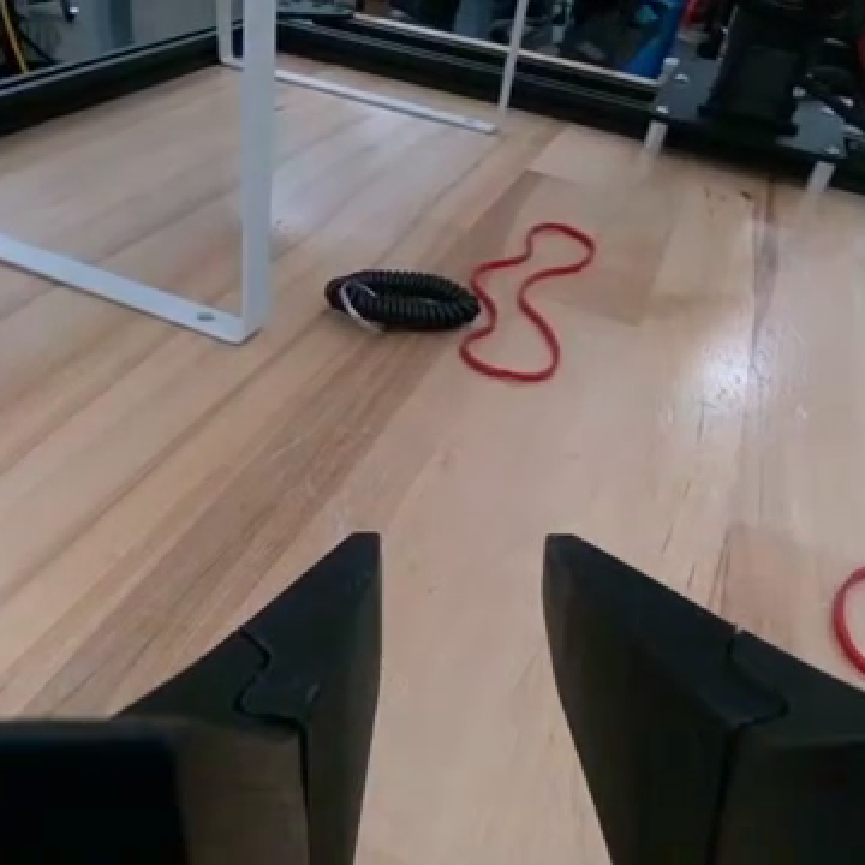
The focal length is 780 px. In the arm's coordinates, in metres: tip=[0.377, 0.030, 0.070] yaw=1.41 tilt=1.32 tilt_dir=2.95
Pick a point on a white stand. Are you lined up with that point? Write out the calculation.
White stand: pixel (61, 267)
Where the gripper would land if lowered straight down: (406, 849)
Gap right in the picture ≈ -0.138 m
Gap up in the picture ≈ 0.212 m
Picture right, in the arm's axes = (cos(yaw), sin(yaw)) = (cos(1.41), sin(1.41)) = (0.160, 0.987)
Picture up, in the arm's axes = (-sin(yaw), cos(yaw)) = (-0.987, 0.160)
Move = gap right · picture right + gap up · picture up = -0.138 · (0.160, 0.987) + 0.212 · (-0.987, 0.160) = (-0.231, -0.102) m
New position = tip + move = (0.377, 0.030) + (-0.231, -0.102) = (0.146, -0.072) m
Length of the move = √((-0.231)² + (-0.102)²) = 0.253 m
Lined up (within 0.02 m)? 0.253 ≥ 0.02, so no
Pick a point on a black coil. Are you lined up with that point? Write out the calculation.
Black coil: pixel (397, 299)
Where the gripper would land if lowered straight down: (406, 849)
Gap right in the picture ≈ -0.004 m
Gap up in the picture ≈ 0.206 m
Picture right, in the arm's axes = (cos(yaw), sin(yaw)) = (cos(1.41), sin(1.41)) = (0.160, 0.987)
Picture up, in the arm's axes = (-sin(yaw), cos(yaw)) = (-0.987, 0.160)
Move = gap right · picture right + gap up · picture up = -0.004 · (0.160, 0.987) + 0.206 · (-0.987, 0.160) = (-0.204, 0.029) m
New position = tip + move = (0.377, 0.030) + (-0.204, 0.029) = (0.173, 0.059) m
Length of the move = √((-0.204)² + 0.029²) = 0.206 m
Lined up (within 0.02 m)? 0.206 ≥ 0.02, so no
